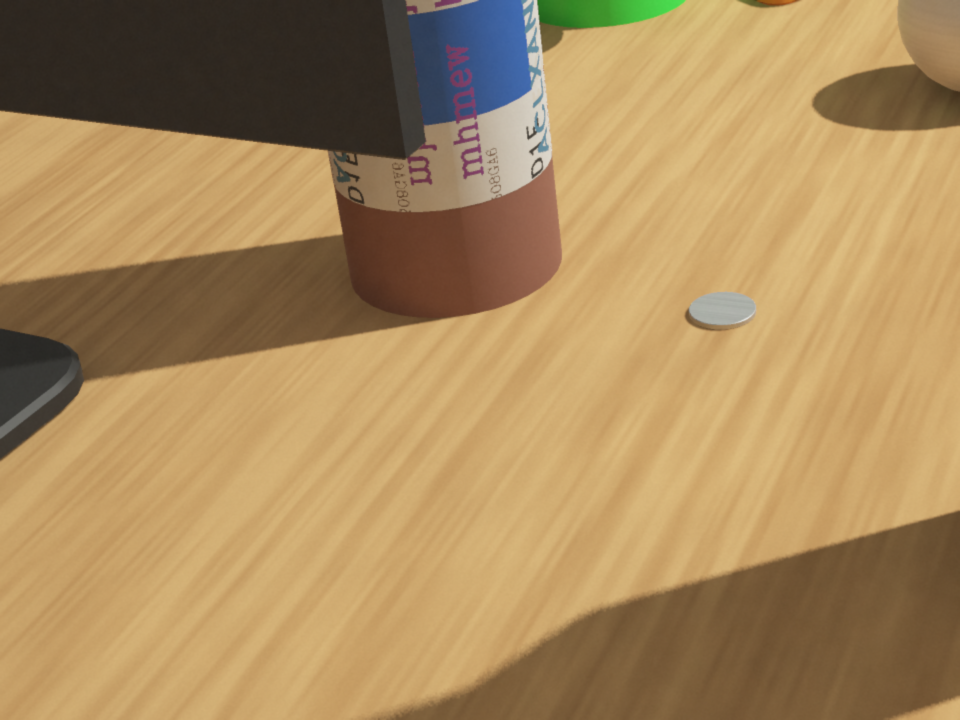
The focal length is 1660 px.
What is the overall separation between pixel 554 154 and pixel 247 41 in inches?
13.28

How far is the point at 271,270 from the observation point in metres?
0.604

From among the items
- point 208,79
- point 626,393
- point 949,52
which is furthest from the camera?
point 949,52

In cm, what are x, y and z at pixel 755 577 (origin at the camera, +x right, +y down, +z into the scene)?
(7.1, 5.6, 42.4)

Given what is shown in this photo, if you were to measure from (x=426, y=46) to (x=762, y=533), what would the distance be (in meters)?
0.183

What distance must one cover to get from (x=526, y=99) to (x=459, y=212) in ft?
0.139

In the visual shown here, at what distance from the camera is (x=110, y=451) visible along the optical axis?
512 mm

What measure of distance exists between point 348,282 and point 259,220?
0.071m

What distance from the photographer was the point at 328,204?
64.7 cm

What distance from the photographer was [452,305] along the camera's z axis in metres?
0.557

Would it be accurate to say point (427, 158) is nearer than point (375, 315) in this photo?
Yes

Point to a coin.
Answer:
[722,310]

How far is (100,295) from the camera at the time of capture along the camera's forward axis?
1.979 ft

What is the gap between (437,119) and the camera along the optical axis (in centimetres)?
52.2

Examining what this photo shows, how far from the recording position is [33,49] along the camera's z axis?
36.6 centimetres

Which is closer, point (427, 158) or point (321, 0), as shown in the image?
point (321, 0)

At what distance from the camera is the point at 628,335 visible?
53.5cm

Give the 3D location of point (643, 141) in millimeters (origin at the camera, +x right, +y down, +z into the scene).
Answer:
(65, -87, 664)
